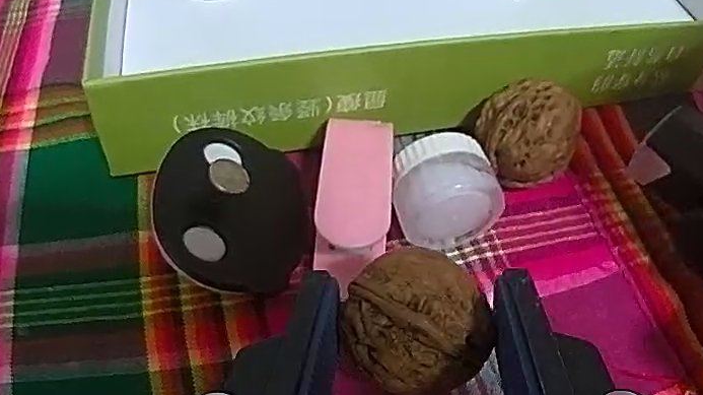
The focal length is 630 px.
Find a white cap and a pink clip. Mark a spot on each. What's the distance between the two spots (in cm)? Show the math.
White cap: pixel (448, 191), depth ≈ 15.0 cm
Pink clip: pixel (357, 186), depth ≈ 14.6 cm
Difference in the image plane ≈ 2.2 cm
Depth difference = 15.0 − 14.6 = 0.4 cm
Distance = √(difference in the image plane² + depth difference²) = √(2.2² + 0.4²) = 2.2 cm
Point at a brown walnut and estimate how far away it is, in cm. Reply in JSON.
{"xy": [413, 333], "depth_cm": 10.6}
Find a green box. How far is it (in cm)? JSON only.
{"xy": [375, 94], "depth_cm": 17.1}
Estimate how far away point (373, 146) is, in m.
0.157
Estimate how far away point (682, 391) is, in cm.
13.9
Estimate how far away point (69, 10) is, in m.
0.216
